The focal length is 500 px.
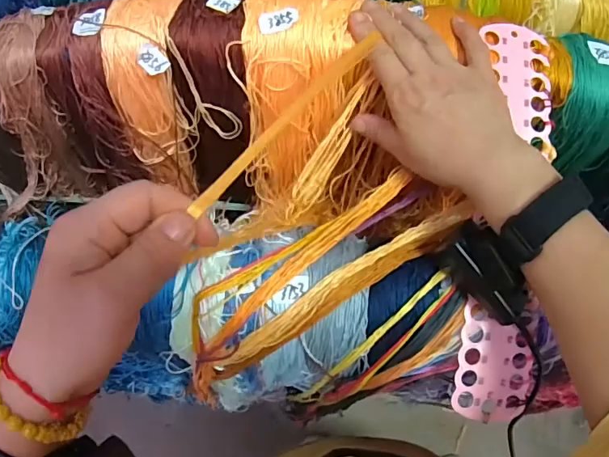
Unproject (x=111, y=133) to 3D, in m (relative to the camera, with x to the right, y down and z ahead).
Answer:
(-0.162, -0.085, 0.399)

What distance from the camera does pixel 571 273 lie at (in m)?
0.250

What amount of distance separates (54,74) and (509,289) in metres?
0.366

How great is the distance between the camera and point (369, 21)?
0.341m

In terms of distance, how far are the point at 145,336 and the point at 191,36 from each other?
0.723ft

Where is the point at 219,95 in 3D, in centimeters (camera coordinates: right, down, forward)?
(-6.3, -10.2, 36.8)

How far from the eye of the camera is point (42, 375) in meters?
0.186

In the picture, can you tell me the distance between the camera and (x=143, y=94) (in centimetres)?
36.4

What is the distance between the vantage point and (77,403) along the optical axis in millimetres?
220

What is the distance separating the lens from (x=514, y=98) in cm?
34.4

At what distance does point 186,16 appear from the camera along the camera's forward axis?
33.8 centimetres

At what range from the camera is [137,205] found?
0.208 meters

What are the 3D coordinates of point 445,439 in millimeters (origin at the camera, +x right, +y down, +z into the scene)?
(429, 613, 1347)

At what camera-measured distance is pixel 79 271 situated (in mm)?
186

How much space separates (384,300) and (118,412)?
1223 millimetres
